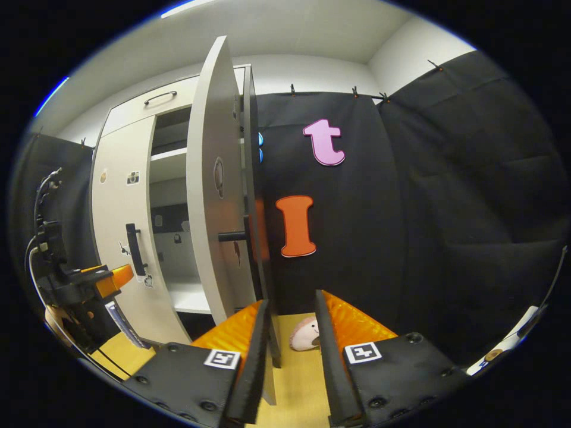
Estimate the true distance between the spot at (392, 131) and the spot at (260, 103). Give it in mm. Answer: 791
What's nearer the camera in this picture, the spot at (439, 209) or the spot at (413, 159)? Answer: spot at (439, 209)
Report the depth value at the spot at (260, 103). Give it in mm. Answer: 888
